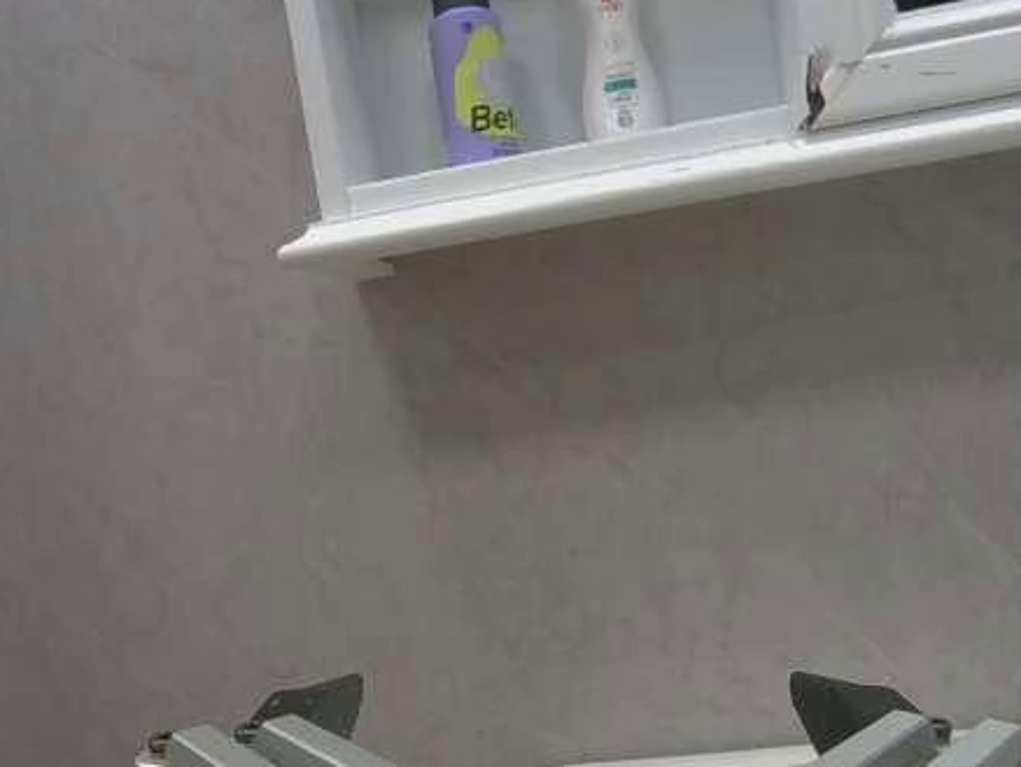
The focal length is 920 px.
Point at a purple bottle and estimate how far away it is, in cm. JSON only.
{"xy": [483, 129], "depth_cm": 53.5}
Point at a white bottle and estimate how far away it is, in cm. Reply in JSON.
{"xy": [623, 94], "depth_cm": 53.8}
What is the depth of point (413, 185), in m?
0.52
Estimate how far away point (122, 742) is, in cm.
69.0
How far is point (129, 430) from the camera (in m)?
0.68
